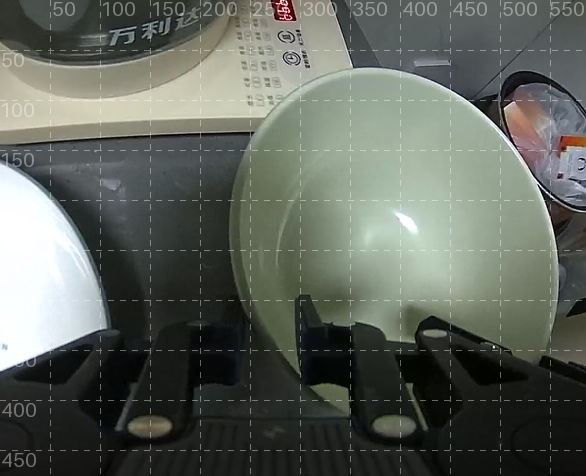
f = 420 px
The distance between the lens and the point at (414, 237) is 22.4 cm.
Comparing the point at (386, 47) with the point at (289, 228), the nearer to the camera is the point at (289, 228).
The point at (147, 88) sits 18.8 cm from the camera.
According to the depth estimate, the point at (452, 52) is 62.5 cm from the camera.
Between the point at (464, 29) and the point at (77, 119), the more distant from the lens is the point at (464, 29).
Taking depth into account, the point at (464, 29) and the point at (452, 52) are 6.6 cm apart.
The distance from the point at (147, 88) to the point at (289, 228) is 9.9 cm.
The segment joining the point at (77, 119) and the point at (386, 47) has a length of 50.5 cm.
